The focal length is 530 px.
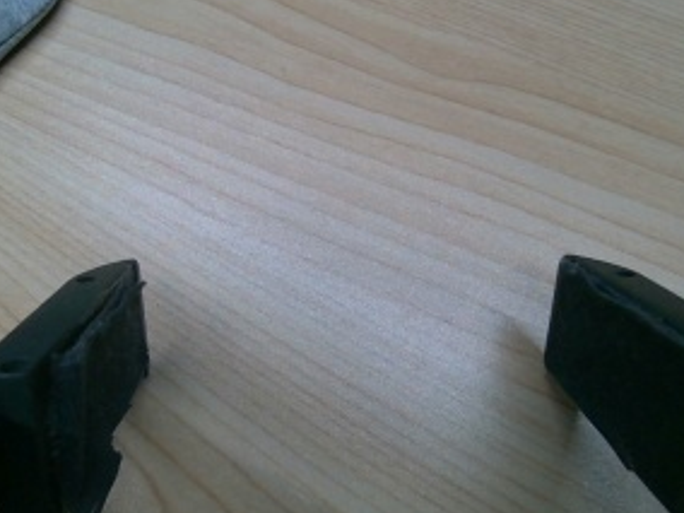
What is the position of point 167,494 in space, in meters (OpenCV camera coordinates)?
(-0.031, 0.042, 0.090)

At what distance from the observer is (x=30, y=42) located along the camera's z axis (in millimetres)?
139

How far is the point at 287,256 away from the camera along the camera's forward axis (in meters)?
0.113

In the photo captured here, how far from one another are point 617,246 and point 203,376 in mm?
92

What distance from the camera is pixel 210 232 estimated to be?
0.114m

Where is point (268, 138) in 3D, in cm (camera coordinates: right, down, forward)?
(-1.8, -2.9, 12.7)

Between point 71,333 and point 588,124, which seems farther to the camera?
point 588,124

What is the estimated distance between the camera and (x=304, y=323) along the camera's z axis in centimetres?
10.6

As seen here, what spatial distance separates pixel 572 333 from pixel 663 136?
0.254 ft

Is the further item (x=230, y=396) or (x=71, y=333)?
(x=230, y=396)

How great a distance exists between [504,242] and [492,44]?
0.207 ft

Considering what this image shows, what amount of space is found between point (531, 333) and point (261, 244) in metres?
0.059

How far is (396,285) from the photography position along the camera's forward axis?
111mm

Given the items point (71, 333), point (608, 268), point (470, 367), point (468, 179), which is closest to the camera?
point (71, 333)

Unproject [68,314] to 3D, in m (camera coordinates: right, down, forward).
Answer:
(-0.036, 0.008, 0.067)

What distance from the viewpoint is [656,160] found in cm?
13.0

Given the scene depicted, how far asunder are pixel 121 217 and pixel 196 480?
5.9 cm

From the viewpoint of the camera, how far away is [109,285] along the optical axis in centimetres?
7.6

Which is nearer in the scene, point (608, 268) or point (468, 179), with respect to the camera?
point (608, 268)

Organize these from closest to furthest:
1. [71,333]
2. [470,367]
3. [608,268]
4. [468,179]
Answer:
[71,333] < [608,268] < [470,367] < [468,179]

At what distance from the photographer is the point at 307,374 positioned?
0.333 ft

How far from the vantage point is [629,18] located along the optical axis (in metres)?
0.155

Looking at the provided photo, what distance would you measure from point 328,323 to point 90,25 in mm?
112
